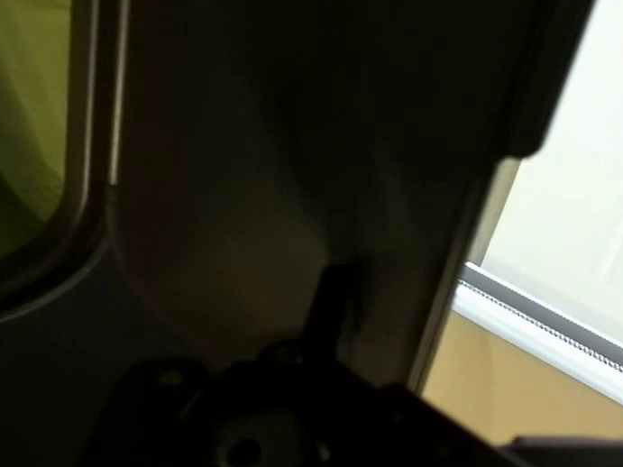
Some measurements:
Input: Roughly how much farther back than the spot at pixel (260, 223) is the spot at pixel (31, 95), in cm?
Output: 3.5 centimetres
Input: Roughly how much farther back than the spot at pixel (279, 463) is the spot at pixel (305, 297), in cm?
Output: 5.0 centimetres
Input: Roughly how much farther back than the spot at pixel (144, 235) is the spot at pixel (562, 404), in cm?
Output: 48.3 centimetres
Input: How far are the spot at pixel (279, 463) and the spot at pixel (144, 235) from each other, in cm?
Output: 10.9 centimetres
